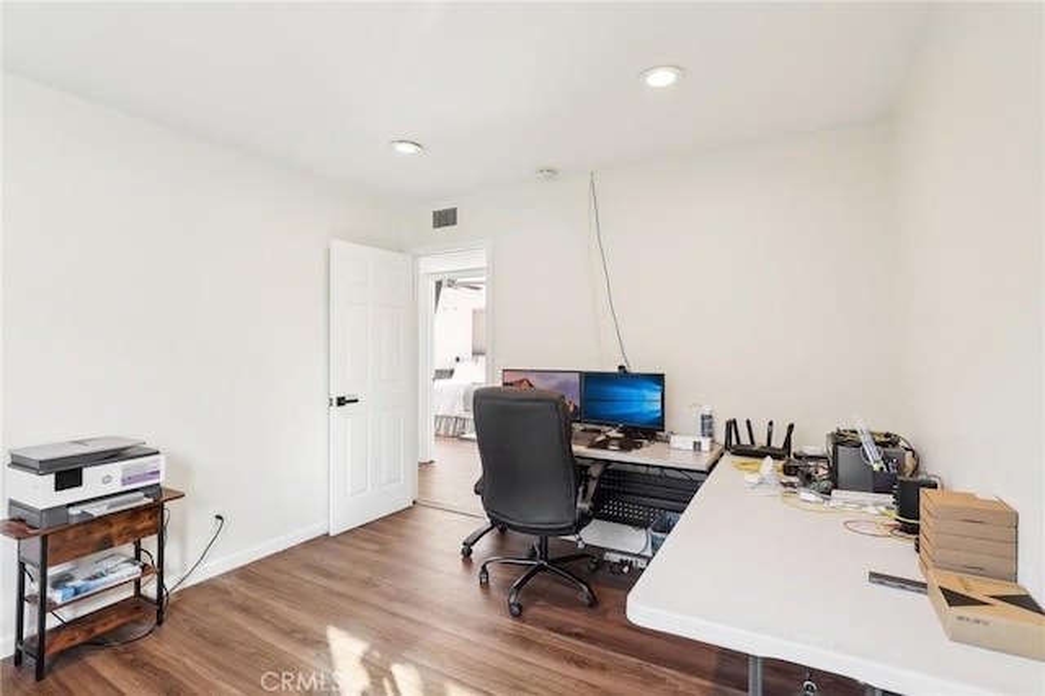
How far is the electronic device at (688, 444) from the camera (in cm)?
275.0
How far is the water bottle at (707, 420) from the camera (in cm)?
287.1
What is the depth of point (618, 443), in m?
2.830
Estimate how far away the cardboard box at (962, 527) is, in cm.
113.0
